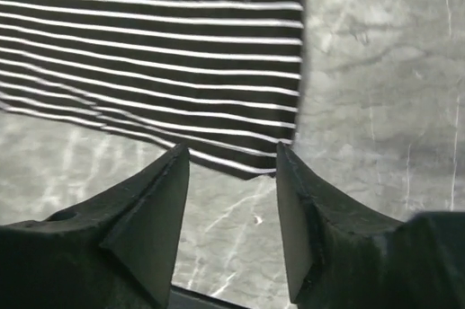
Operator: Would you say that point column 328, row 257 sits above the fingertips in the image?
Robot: No
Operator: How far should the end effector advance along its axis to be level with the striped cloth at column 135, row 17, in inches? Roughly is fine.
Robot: 5 in
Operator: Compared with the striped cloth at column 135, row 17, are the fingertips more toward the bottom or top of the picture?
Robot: Bottom
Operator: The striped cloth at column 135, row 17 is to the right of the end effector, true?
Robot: No
